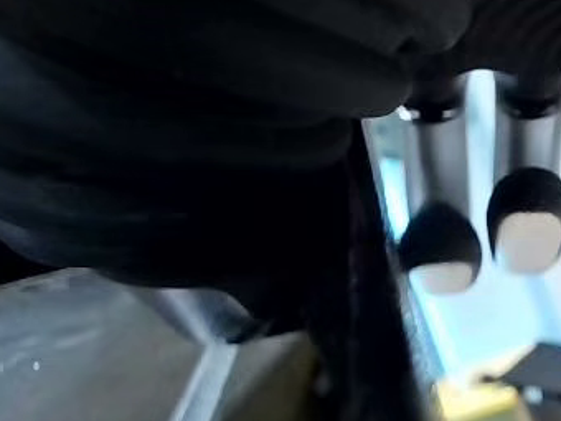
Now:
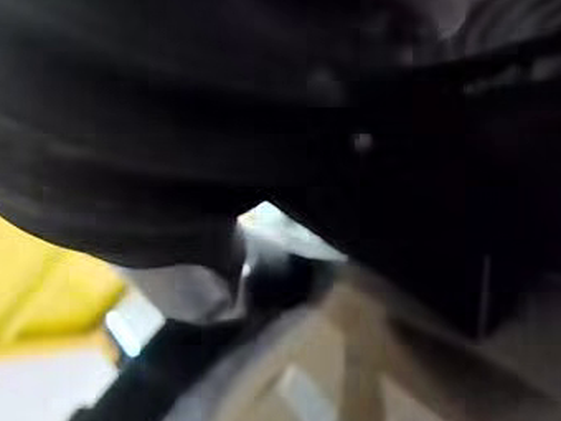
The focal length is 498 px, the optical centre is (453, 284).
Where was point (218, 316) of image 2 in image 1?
on the gripper
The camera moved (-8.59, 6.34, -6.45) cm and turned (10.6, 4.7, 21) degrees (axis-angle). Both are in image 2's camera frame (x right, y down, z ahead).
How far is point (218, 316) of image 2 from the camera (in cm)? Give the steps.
Match in image 1: it moves with the camera, so can't triangulate
Estimated depth ≈ 8.8 cm
